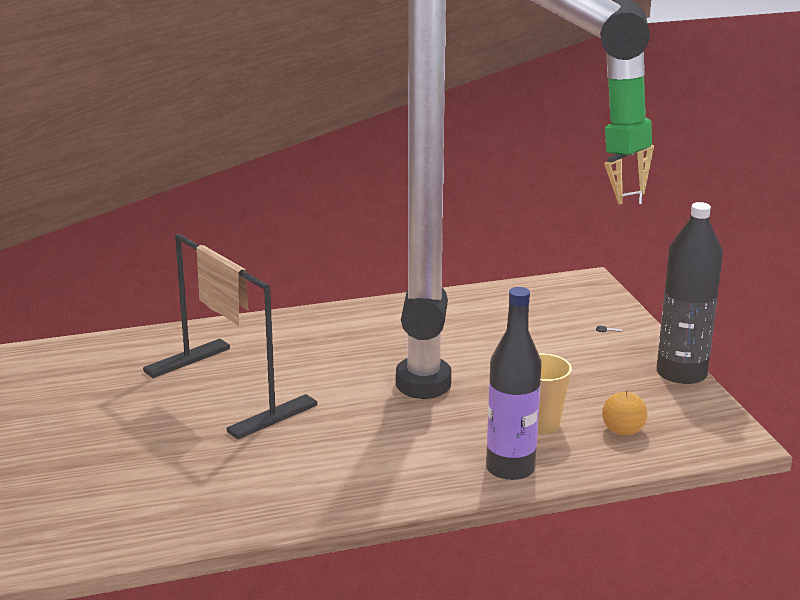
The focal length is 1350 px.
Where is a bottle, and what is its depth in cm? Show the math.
Location: (514, 395)
Edge pixels: (489, 382), (539, 384)
Apparent size = sqrt((539 - 489)^2 + (384 - 382)^2) = 50 px
True size: about 7.3 cm
Depth = focal length * true size / apparent size = 1350 * 7.3 / 50 = 197.1 cm
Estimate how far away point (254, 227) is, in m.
4.66
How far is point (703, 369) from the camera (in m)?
2.30
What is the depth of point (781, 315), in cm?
409.4
